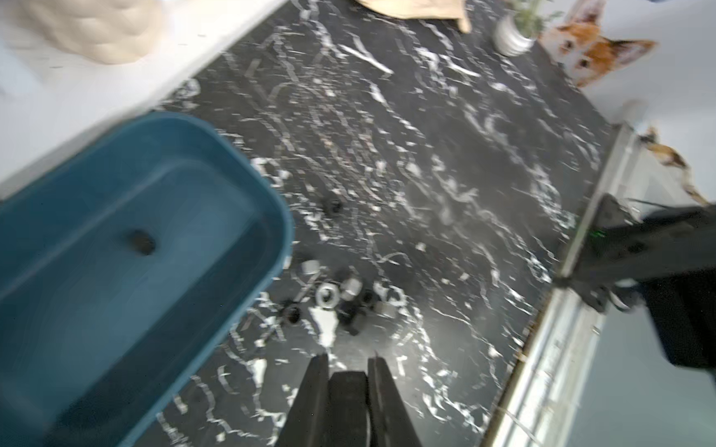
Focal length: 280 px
Give me the direct distance from the spot at (x=208, y=256) to the spot at (x=664, y=172). (Unit: centimeters) A rough figure will do.
80 centimeters
Give me the direct distance from the spot at (x=78, y=357) to the spot at (x=292, y=160). (Unit: centimeters) A rough figure will do.
25 centimeters
Give me the direct distance from the spot at (x=349, y=350) to the spot at (x=264, y=83). (Unit: centimeters) A rough figure will do.
30 centimeters
Find the depth of the spot at (x=78, y=357). (Unit: centimeters) A rough figure will do.
22 centimeters
How far away from the viewer does the spot at (x=264, y=83) sit, in centimeters? A rough figure will do.
33 centimeters
From this vantage point, how far off is the spot at (x=292, y=160), in centimeters? A rough figure will do.
32 centimeters
The spot at (x=208, y=256) is how far from the camera, in centimeters? A rough figure will do.
27 centimeters
Please verify whether the lens is less than 48 centimeters from the spot at (x=349, y=350).
yes
